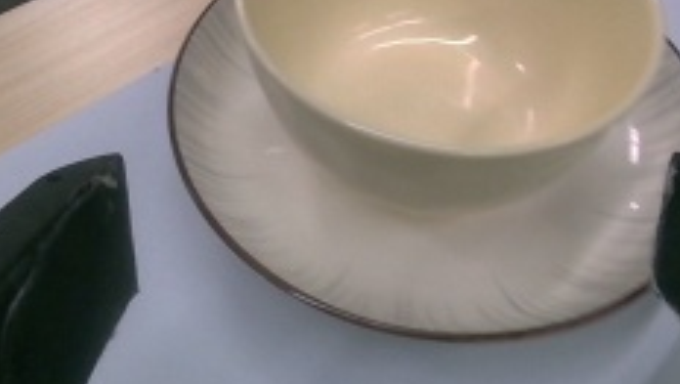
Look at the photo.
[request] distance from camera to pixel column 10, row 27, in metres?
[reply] 0.296 m
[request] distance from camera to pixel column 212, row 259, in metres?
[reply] 0.208 m
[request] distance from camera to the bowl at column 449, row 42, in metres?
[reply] 0.251 m
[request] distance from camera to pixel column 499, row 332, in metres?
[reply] 0.164 m
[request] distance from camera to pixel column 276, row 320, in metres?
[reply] 0.197 m
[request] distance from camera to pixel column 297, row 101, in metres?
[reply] 0.152 m
